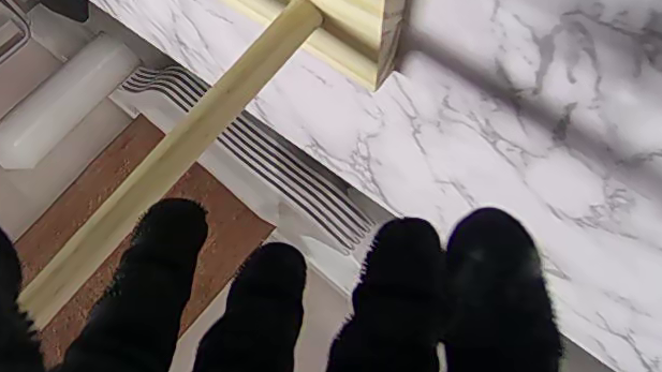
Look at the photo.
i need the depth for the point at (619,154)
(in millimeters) Roughly 232 millimeters.
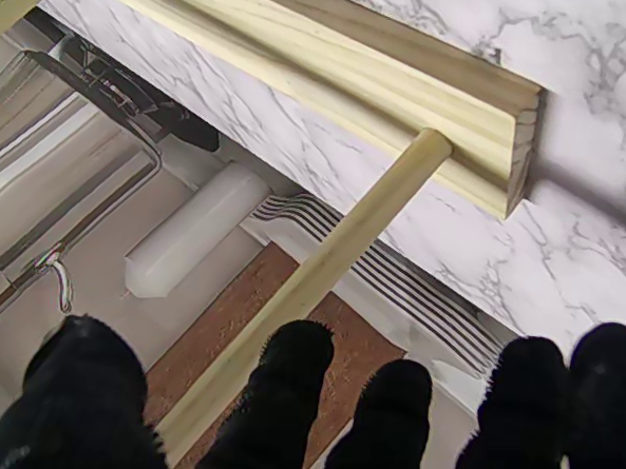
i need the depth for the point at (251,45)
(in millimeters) Roughly 300 millimeters.
